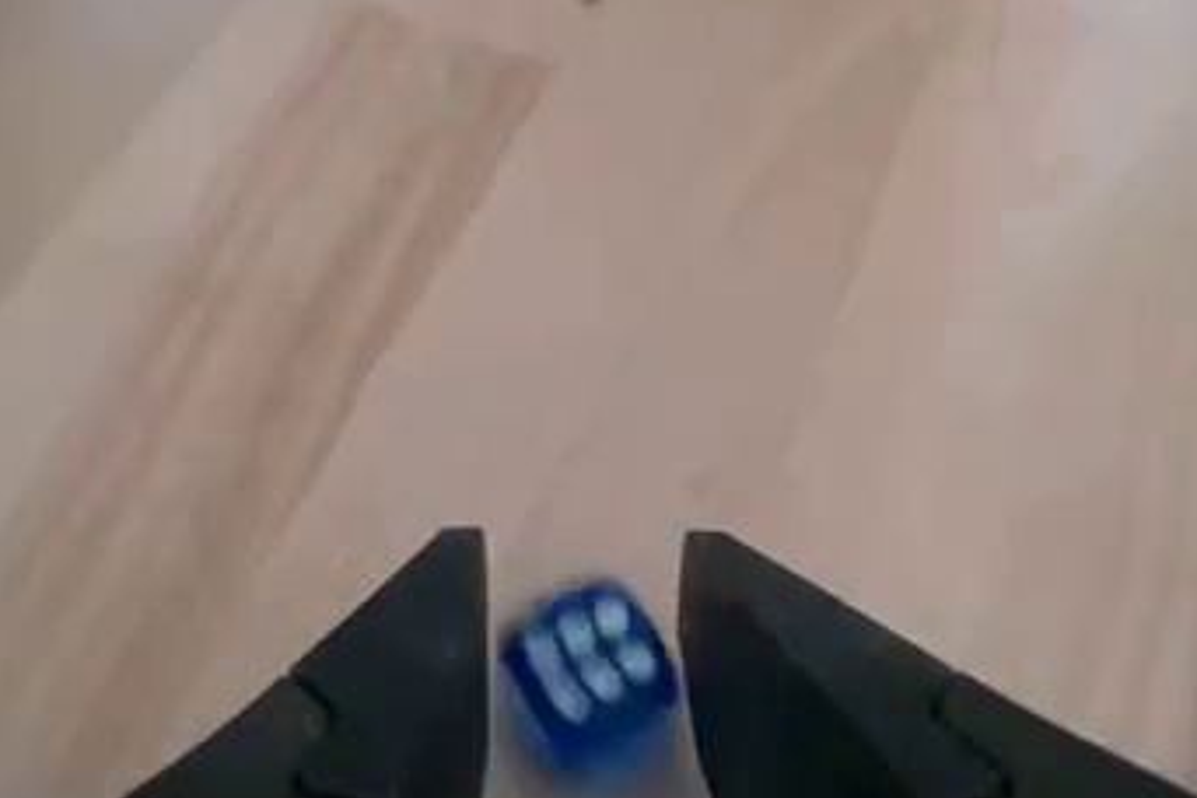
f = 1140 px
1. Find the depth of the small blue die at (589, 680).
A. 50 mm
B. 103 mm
B
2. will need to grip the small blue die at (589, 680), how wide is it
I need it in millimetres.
15 mm
